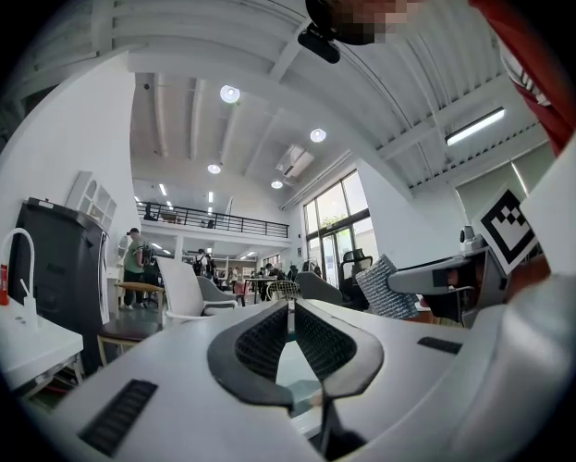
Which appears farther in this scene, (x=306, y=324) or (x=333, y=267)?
(x=333, y=267)

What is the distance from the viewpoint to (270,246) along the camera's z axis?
5.882 m

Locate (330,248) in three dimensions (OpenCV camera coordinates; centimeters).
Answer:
(155.7, 64.7, 499.1)

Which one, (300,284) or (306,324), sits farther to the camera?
(300,284)

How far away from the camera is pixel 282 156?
178.22 inches

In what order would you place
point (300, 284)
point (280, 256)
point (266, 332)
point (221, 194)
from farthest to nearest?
point (280, 256) > point (221, 194) > point (300, 284) > point (266, 332)

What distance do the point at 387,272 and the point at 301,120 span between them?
4.640 meters

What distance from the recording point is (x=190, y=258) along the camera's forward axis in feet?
14.505

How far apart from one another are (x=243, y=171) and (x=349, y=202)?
4318mm

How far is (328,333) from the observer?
0.067 m

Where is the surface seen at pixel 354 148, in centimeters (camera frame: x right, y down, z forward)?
(86.0, -106.9, 156.4)

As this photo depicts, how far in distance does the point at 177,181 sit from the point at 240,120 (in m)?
3.127

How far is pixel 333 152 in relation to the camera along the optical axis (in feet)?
13.758

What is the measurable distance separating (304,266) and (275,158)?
4215 mm

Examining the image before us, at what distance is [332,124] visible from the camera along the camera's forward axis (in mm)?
1260

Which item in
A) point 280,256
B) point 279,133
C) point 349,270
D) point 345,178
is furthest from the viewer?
point 280,256

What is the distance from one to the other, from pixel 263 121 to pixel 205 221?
3.953 meters

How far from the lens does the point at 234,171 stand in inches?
213.67

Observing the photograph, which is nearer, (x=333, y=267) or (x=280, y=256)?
(x=333, y=267)

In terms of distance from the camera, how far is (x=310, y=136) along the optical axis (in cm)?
394.1

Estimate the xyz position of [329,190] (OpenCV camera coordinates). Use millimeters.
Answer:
(1581, -1552, 5101)

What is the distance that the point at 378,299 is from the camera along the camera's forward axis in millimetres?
179

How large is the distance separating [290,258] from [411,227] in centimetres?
472.0
